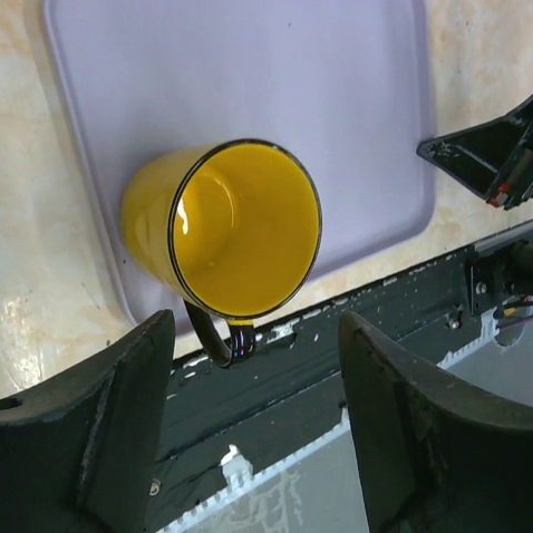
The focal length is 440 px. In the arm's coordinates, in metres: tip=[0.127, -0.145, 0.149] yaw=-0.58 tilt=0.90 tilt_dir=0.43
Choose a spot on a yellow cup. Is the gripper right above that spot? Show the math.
Yellow cup: pixel (220, 220)
Going straight down, the gripper lands at: (183, 291)
Gap right in the image ≈ 0.054 m
Gap up in the image ≈ 0.028 m
Image right, in the arm's axes = (cos(yaw), sin(yaw)) = (cos(-0.58), sin(-0.58)) = (0.836, -0.548)
Image up, in the arm's axes = (-sin(yaw), cos(yaw)) = (0.548, 0.836)
Move = gap right · image right + gap up · image up = 0.054 · (0.836, -0.548) + 0.028 · (0.548, 0.836) = (0.060, -0.006) m
New position = tip + move = (0.127, -0.145) + (0.060, -0.006) = (0.187, -0.151) m
Length of the move = √(0.060² + (-0.006)²) = 0.060 m
Lined up (within 0.02 m)? 0.060 ≥ 0.02, so no
